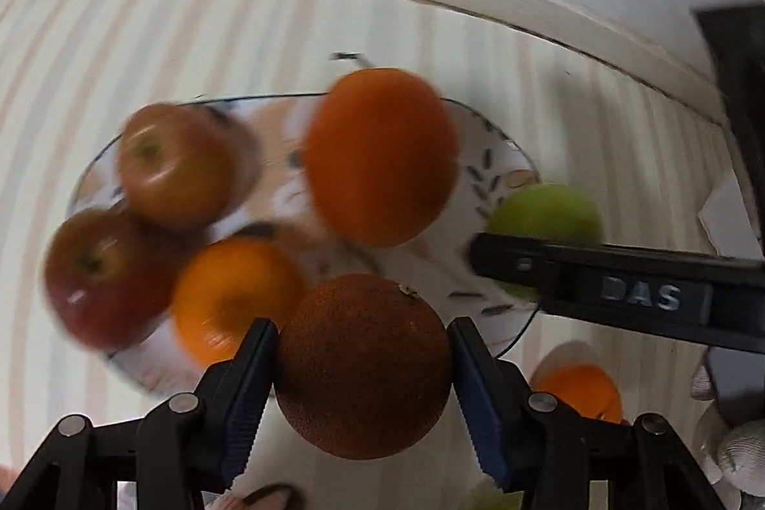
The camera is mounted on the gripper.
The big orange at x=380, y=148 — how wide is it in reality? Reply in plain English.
The true width of the big orange at x=380, y=148 is 6.9 centimetres.
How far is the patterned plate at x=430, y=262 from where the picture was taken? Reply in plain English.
The picture puts the patterned plate at x=430, y=262 at a depth of 22.5 centimetres.
